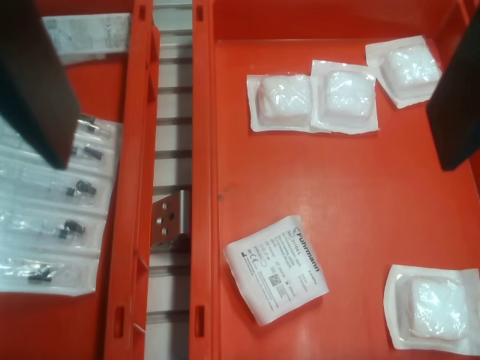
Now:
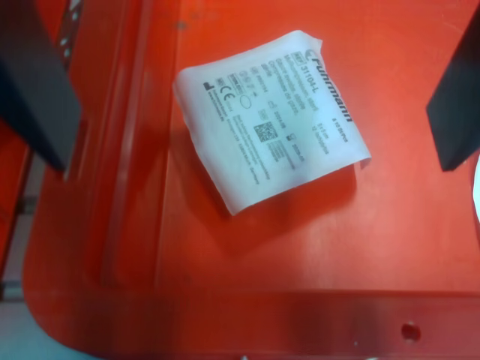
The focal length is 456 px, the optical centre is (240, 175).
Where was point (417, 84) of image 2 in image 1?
[355, 232]
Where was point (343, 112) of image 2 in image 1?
[314, 266]
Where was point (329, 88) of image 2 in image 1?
[306, 252]
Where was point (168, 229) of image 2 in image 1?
[224, 329]
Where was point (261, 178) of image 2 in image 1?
[274, 307]
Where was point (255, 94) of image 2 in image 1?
[268, 258]
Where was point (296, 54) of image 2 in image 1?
[288, 232]
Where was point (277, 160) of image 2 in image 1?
[282, 296]
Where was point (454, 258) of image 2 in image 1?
[372, 338]
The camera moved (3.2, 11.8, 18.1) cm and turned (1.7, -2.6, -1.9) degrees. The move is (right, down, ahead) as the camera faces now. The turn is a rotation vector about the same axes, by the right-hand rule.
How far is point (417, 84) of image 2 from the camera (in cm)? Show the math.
In image 1: (355, 232)
Lens distortion: small
Corrected for the turn = (355, 232) rotated by (-1.7, 2.6, 1.9) degrees = (376, 251)
Parallax in y = 251 - 84 = 167 px
Pixels from centre = 251 - 175 = 76 px
Depth = (focal length · move down - pixels from centre · move ahead) / parallax = (456 · 11.8 - 76 · 18.1) / 167 = (5380.8 - 1375.6) / 167 = 4005.2 / 167 = 24.0 cm
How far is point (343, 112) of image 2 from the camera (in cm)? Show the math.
In image 1: (314, 266)
Lens distortion: small
Corrected for the turn = (314, 266) rotated by (-1.7, 2.6, 1.9) degrees = (333, 284)
Parallax in y = 284 - 112 = 172 px
Pixels from centre = 284 - 175 = 109 px
Depth = (focal length · move down - pixels from centre · move ahead) / parallax = (456 · 11.8 - 109 · 18.1) / 172 = (5380.8 - 1972.9) / 172 = 3407.9 / 172 = 19.8 cm
